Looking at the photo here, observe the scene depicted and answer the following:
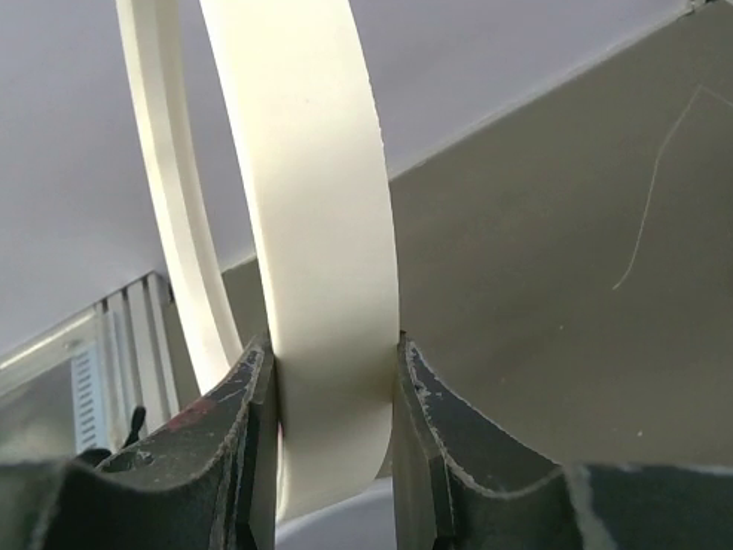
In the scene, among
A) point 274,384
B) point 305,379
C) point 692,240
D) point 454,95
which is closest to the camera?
point 274,384

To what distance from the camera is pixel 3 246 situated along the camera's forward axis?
23.63 inches

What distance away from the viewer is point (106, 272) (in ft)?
2.237

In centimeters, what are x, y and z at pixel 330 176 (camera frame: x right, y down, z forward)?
(-0.7, -1.9, 11.4)

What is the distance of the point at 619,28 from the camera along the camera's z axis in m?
0.659

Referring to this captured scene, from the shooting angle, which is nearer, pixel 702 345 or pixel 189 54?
pixel 702 345

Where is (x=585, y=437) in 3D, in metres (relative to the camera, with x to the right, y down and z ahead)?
(0.172, 0.128, 0.460)

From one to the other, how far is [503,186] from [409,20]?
188 millimetres

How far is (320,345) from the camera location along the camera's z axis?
0.414 feet

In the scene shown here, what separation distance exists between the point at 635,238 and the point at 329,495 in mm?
455

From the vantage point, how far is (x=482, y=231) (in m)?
0.581

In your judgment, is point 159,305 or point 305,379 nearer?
point 305,379

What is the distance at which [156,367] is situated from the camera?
0.638 meters

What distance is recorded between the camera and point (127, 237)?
65.4cm

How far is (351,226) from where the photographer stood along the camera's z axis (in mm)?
118

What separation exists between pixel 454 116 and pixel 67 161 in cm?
41.2

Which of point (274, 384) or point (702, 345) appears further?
point (702, 345)

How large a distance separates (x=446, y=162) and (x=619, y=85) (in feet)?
0.639

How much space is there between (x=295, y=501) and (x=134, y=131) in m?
0.491

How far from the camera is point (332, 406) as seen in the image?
136 mm

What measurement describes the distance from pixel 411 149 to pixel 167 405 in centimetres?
38.8

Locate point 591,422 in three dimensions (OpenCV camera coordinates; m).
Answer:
(0.178, 0.117, 0.463)

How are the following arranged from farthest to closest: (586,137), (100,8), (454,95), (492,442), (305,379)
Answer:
(454,95) → (586,137) → (100,8) → (305,379) → (492,442)
